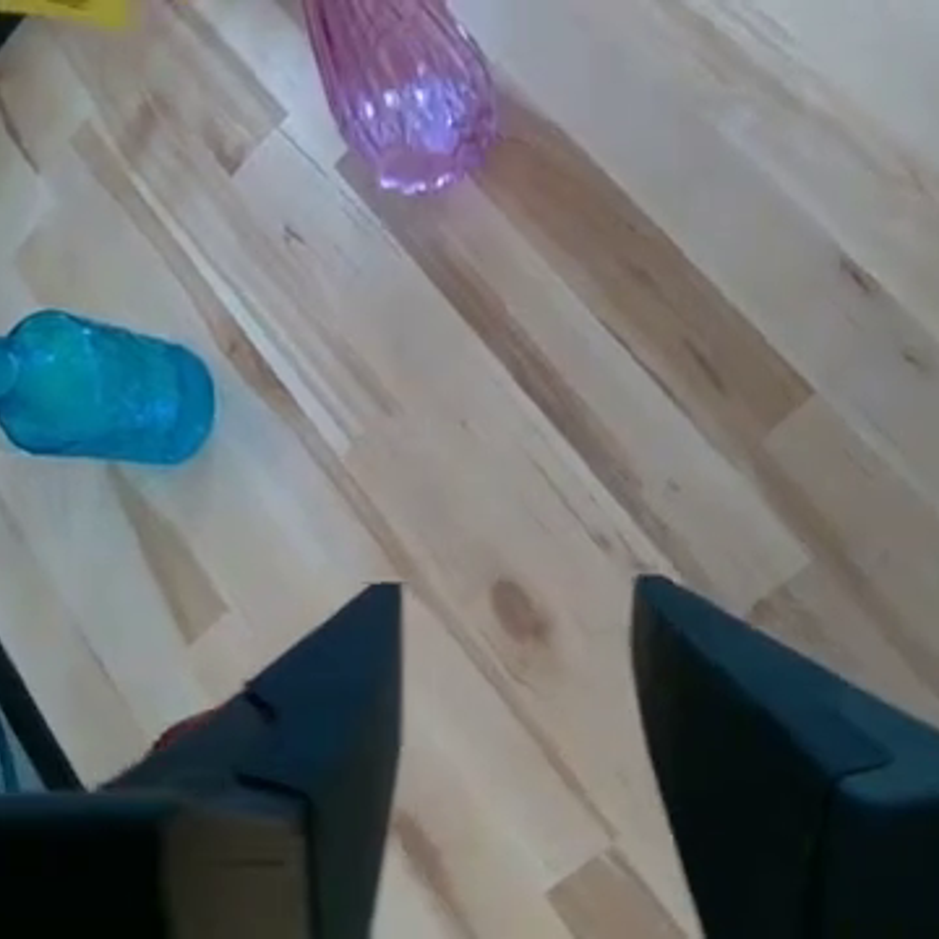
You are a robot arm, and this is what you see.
How far ahead of your fingertips is the pink vase, counting only the way the gripper faces? Answer in cm. Reply in plain English. The pink vase is 26 cm ahead.
Report the horizontal and vertical correction that brings the gripper in line with the pink vase. Answer in cm. Reply in plain English. It needs 3 cm left and 9 cm up.
